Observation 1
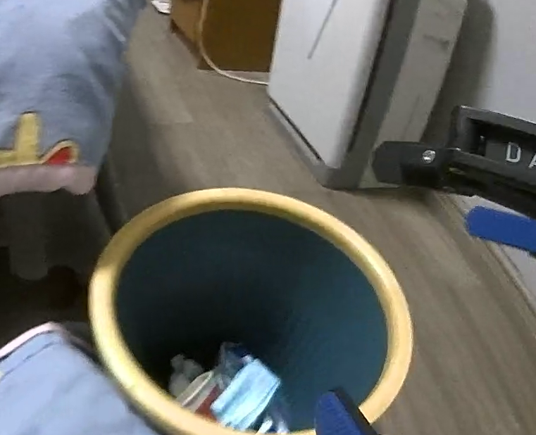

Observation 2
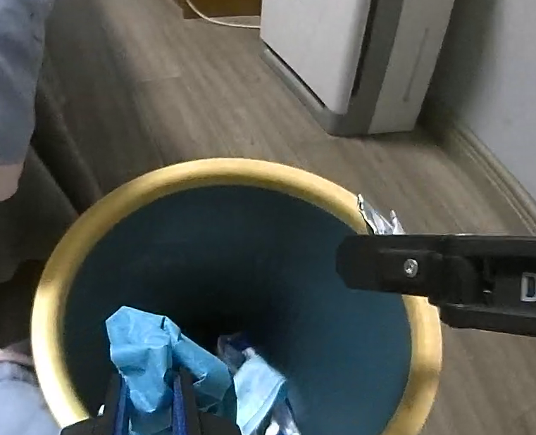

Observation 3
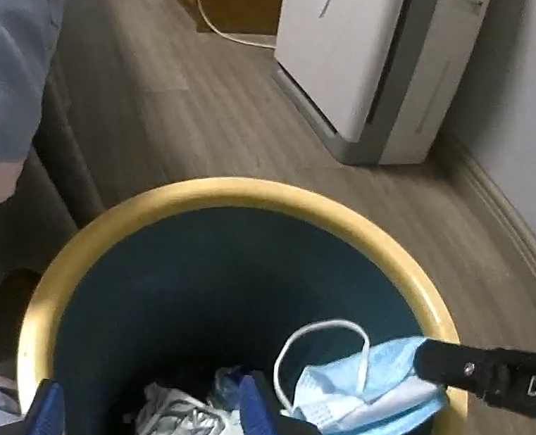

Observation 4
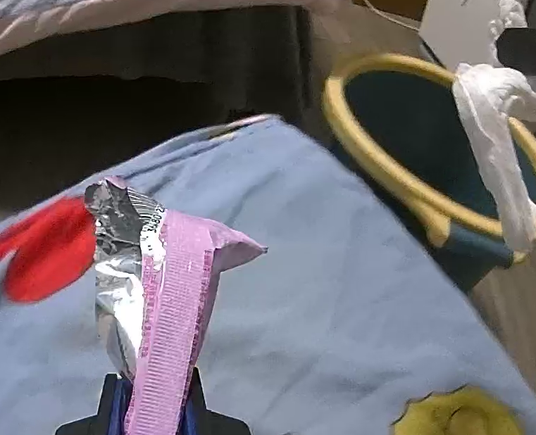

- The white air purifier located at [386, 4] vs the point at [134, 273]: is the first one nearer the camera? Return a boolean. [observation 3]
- False
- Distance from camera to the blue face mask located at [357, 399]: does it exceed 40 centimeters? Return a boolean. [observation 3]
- False
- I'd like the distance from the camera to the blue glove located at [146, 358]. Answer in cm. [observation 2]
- About 11.6 centimeters
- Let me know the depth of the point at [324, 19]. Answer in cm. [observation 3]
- About 79.8 centimeters
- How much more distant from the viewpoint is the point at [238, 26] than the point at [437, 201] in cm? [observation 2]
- About 41.8 centimeters
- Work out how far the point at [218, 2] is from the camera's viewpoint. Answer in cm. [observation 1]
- About 120.9 centimeters
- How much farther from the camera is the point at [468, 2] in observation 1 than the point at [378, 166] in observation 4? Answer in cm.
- 49.0 centimeters
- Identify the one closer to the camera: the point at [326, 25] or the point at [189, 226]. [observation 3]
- The point at [189, 226]
